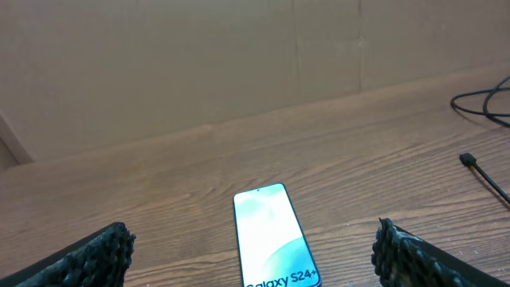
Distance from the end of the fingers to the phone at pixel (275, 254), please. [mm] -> 196 mm
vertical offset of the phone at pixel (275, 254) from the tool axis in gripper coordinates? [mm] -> down: 152 mm
